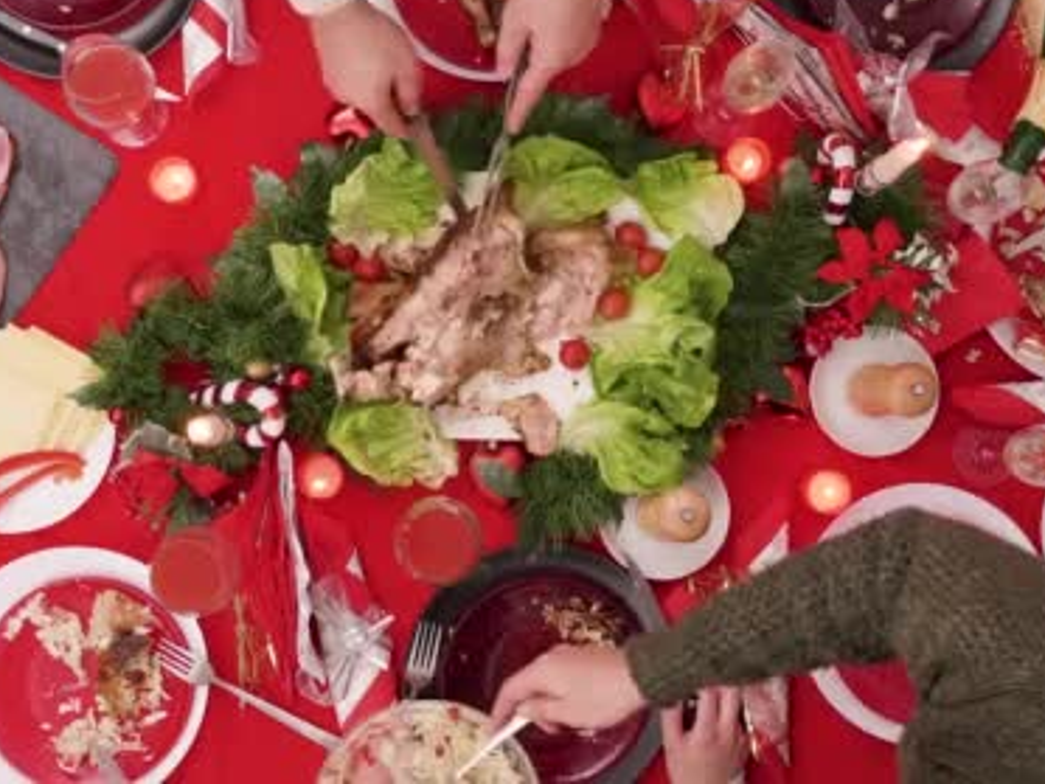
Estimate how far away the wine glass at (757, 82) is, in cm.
167.6
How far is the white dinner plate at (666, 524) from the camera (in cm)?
163.0
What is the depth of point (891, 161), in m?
1.612
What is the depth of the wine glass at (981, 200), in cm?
166.1
